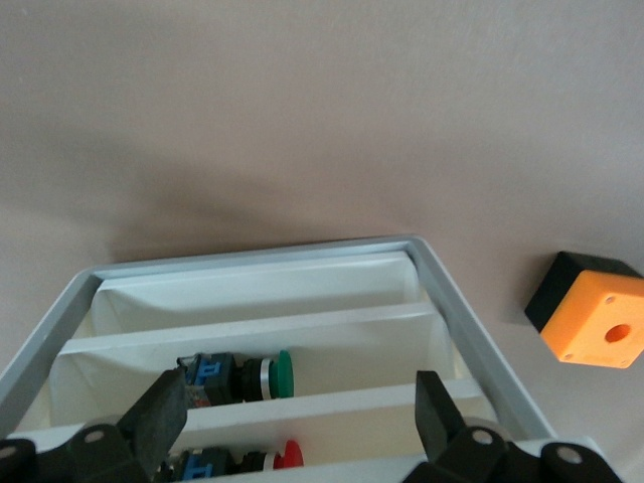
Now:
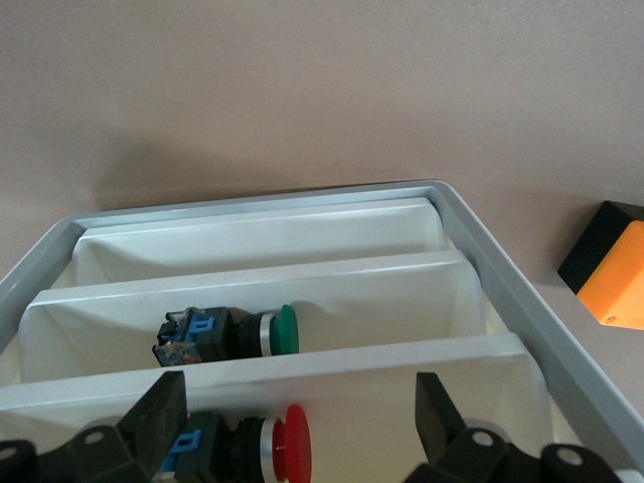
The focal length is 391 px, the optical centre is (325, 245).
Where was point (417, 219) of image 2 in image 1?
[397, 271]
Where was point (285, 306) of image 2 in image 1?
[282, 351]
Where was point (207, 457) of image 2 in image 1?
out of view
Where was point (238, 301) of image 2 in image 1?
[241, 347]
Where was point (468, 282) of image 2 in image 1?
[439, 330]
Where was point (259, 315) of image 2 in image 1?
[259, 359]
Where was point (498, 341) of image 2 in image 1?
[462, 385]
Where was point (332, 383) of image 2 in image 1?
[323, 423]
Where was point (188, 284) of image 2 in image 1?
[198, 333]
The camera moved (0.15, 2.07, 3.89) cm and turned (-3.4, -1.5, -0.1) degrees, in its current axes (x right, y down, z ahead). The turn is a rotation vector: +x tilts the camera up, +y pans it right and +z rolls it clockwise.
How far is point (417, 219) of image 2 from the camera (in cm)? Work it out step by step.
In image 1: (397, 271)
Lens distortion: small
Without the rotation = (397, 271) rotated by (3.4, 1.5, 0.1) degrees = (407, 248)
Disparity in y = 248 - 219 = 29 px
Pixels from centre = 248 - 245 = 3 px
Depth = (focal length * move down - pixels from centre * move ahead) / disparity = (391 * 2.07 - 3 * 3.89) / 29 = (809.37 - 11.67) / 29 = 797.7 / 29 = 27.5 cm
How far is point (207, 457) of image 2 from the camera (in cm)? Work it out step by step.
In image 1: out of view, so can't triangulate
Depth: about 16.5 cm
